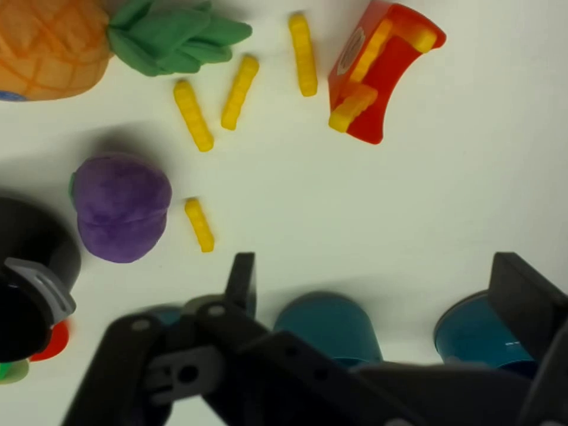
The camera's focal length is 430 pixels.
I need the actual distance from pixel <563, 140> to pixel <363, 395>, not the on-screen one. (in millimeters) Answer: 367 millimeters.
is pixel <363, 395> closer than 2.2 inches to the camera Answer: No.
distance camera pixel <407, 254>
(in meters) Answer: 0.425 meters.
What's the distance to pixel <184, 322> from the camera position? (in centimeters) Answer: 11.9 centimeters.
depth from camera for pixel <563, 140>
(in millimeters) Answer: 358 millimeters.
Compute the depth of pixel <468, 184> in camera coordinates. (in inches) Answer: 14.9 inches.
